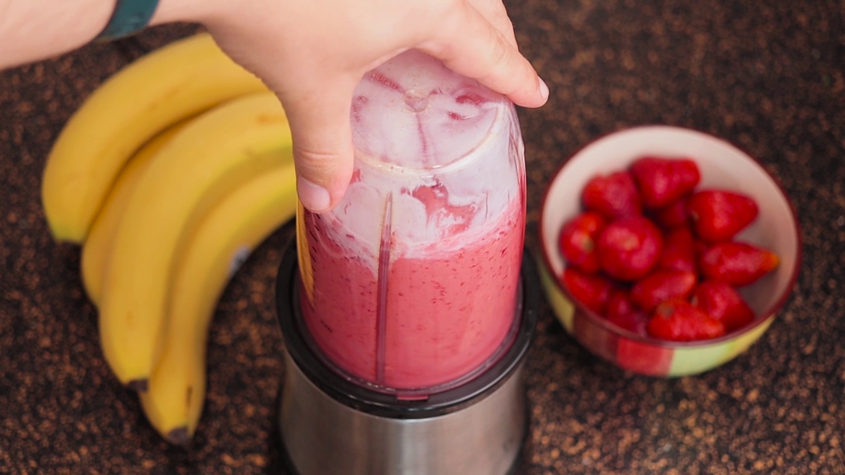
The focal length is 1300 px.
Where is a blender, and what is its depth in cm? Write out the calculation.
Location: (412, 287)
Edges: (388, 474), (442, 64)
Span in the image = √((442 - 388)² + (474 - 64)²) = 414 px
Real span ≈ 17.1 cm
Distance = focal length · real span / span in the image = 1300 · 17.1 / 414 = 53.7 cm
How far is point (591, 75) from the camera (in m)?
0.80
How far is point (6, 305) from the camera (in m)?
0.71
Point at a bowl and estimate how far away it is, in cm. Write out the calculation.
Location: (714, 176)
Edges: (544, 287), (793, 209)
Span in the image = √((793 - 544)² + (287 - 209)²) = 261 px
Real span ≈ 13.7 cm
Distance = focal length · real span / span in the image = 1300 · 13.7 / 261 = 68.2 cm
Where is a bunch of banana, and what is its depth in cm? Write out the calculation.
Location: (168, 210)
Edges: (150, 423), (191, 37)
Span in the image = √((191 - 150)² + (423 - 37)²) = 388 px
Real span ≈ 20.4 cm
Distance = focal length · real span / span in the image = 1300 · 20.4 / 388 = 68.4 cm
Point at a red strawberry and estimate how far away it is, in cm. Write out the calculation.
Location: (682, 323)
Edges: (649, 320), (724, 328)
Span in the image = √((724 - 649)² + (328 - 320)²) = 75 px
Real span ≈ 3.8 cm
Distance = focal length · real span / span in the image = 1300 · 3.8 / 75 = 65.9 cm
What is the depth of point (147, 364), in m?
0.64
